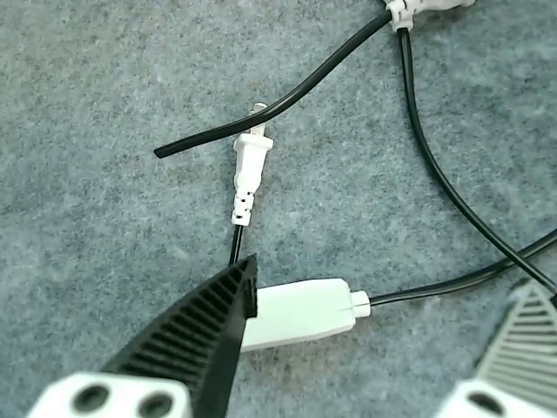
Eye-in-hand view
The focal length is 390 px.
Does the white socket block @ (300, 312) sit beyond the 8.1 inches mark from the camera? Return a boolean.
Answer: false
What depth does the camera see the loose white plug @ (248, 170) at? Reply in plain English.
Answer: Estimated at 6.6 inches.
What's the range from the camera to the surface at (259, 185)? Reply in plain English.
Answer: That's 7.1 inches.
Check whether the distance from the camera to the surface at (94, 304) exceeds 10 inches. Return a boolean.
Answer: false
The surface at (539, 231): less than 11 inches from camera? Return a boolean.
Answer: true
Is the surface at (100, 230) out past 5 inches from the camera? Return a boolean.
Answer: true
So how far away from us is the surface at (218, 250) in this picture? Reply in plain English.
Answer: Depth: 7.0 inches.
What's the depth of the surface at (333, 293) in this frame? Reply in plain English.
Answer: Approximately 5.6 inches.
